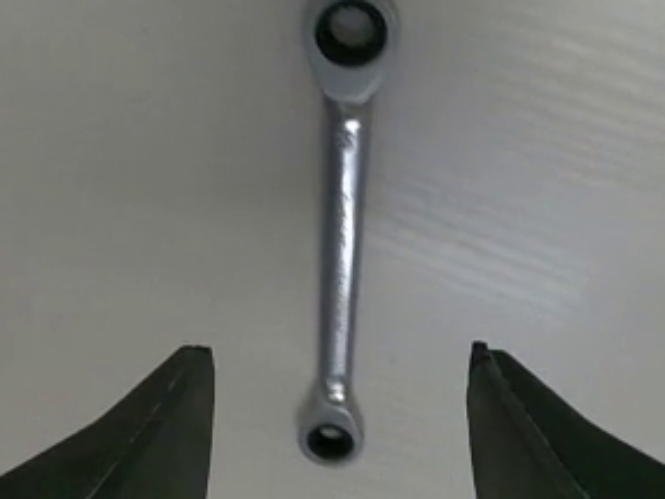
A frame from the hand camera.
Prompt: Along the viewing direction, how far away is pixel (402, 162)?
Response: 0.224 metres

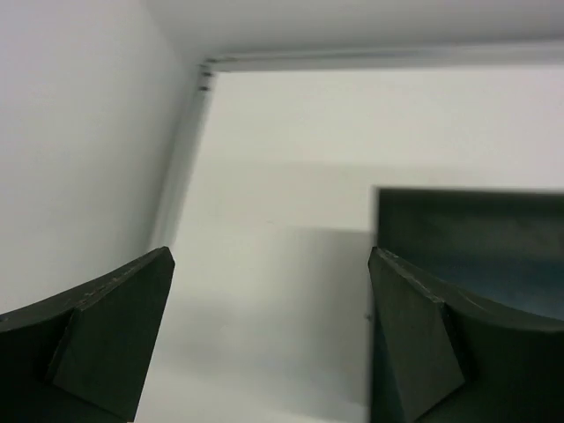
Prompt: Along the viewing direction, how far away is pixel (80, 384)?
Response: 0.083 metres

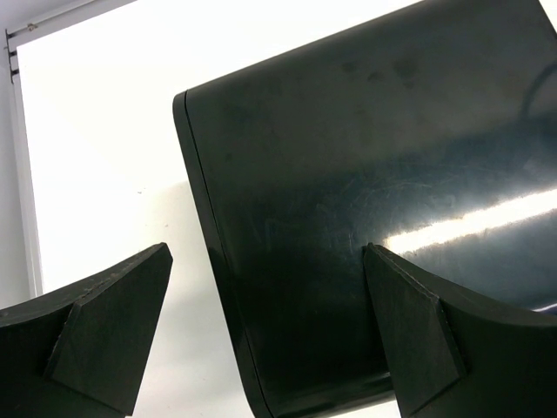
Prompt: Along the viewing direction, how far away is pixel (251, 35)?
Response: 0.391 metres

